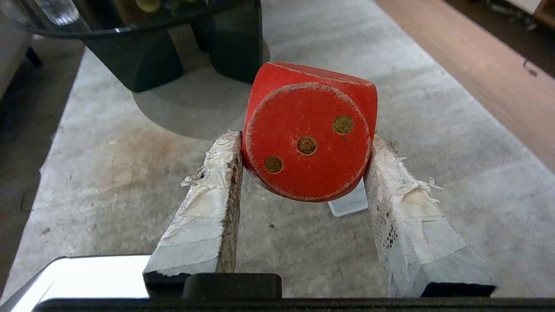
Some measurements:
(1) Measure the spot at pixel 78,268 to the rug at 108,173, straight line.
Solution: 51.4 centimeters
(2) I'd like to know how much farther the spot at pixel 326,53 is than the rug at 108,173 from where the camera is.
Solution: 27.7 centimeters
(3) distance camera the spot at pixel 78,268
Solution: 48.6 centimeters
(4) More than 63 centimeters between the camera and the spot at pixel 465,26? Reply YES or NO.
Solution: YES
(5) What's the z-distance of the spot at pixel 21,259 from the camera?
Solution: 77.7 centimeters
